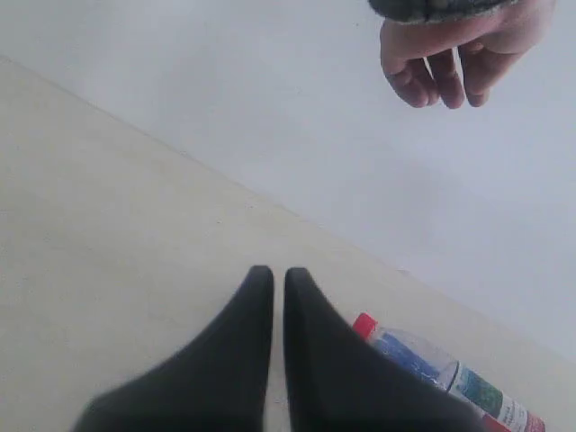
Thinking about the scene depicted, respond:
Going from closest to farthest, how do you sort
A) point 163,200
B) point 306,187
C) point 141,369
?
point 141,369, point 163,200, point 306,187

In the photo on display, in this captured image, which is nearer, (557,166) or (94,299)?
(94,299)

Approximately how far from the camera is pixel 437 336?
64.9cm

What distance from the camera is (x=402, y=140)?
26.32 inches

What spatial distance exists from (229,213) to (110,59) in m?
0.274

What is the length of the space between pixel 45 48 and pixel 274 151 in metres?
0.352

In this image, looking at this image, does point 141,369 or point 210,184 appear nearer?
point 141,369

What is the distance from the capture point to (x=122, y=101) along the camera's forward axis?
657mm

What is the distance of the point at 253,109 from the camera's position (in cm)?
65.5

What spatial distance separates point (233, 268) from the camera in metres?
0.518

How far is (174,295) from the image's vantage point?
0.427 m

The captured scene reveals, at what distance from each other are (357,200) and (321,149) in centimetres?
10.7

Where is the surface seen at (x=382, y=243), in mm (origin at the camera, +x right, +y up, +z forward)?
(165, -81, 756)

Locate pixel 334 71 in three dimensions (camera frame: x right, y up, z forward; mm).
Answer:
(68, 175, 626)

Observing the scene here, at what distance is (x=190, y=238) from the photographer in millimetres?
524

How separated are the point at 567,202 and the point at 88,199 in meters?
0.690

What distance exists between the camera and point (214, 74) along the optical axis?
63.3 cm

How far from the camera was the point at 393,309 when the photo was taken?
0.647 m

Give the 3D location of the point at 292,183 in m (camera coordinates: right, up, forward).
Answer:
(0.011, 0.021, 0.710)

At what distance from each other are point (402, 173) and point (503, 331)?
1.174ft

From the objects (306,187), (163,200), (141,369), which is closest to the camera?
(141,369)

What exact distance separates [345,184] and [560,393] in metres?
0.469

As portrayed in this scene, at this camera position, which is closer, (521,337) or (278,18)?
(278,18)
